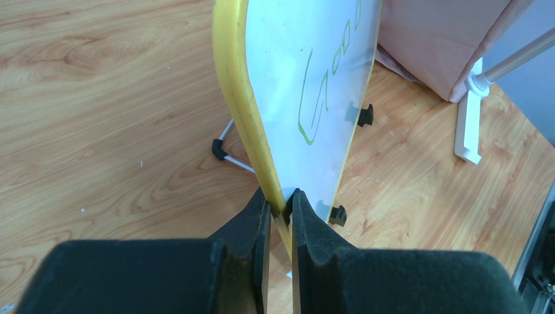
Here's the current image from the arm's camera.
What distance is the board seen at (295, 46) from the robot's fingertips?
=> It measures 7.5 centimeters.
